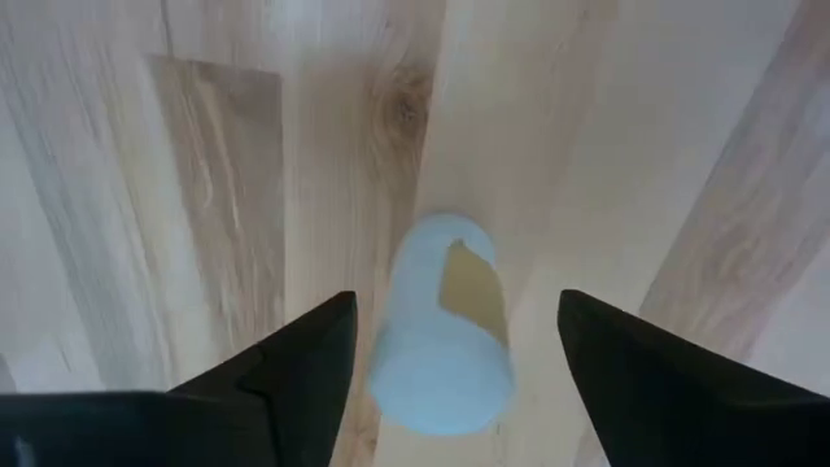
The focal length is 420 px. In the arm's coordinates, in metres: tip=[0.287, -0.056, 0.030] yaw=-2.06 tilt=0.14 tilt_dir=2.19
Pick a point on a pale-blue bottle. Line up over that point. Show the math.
Pale-blue bottle: pixel (438, 350)
Spot straight below the gripper: (457, 311)
Offset right in the picture ≈ -0.004 m
Offset up in the picture ≈ 0.003 m
Picture right, in the arm's axes = (cos(yaw), sin(yaw)) = (cos(-2.06), sin(-2.06)) = (-0.470, -0.883)
Picture up, in the arm's axes = (-sin(yaw), cos(yaw)) = (0.883, -0.470)
Move = offset right × picture right + offset up × picture up = -0.004 × (-0.470, -0.883) + 0.003 × (0.883, -0.470) = (0.005, 0.002) m
Goal = tip + move = (0.287, -0.056) + (0.005, 0.002) = (0.292, -0.054) m
Length of the move = √(0.005² + 0.002²) = 0.005 m
Already lined up (within 0.02 m)? 0.005 < 0.02, so yes
